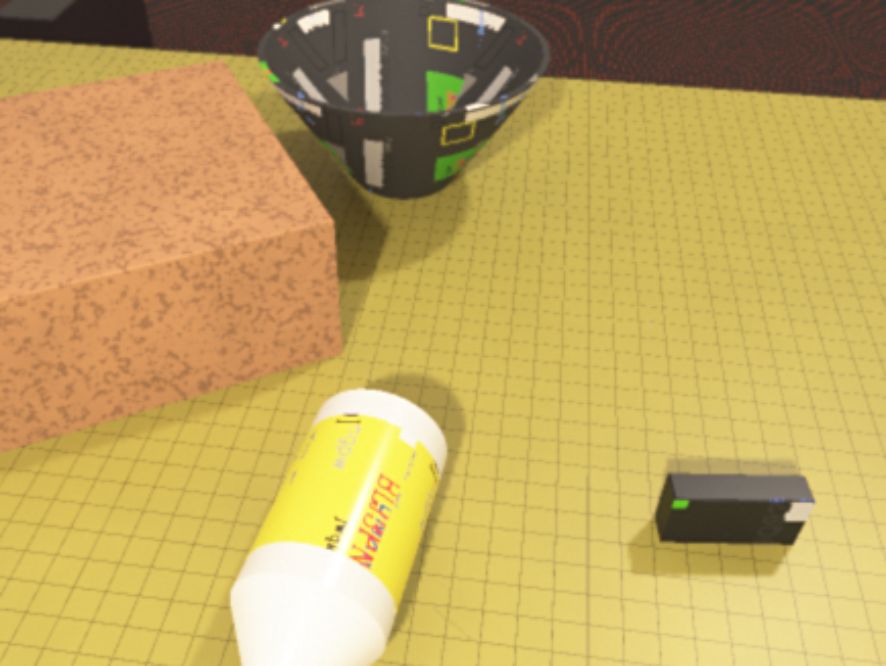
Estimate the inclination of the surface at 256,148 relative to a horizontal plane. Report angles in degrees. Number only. 0
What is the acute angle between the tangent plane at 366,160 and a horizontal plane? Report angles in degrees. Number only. 56
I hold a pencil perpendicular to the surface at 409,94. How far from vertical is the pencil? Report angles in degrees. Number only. 56
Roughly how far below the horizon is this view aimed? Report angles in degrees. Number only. 40
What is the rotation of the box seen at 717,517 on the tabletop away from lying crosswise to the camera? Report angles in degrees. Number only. 0
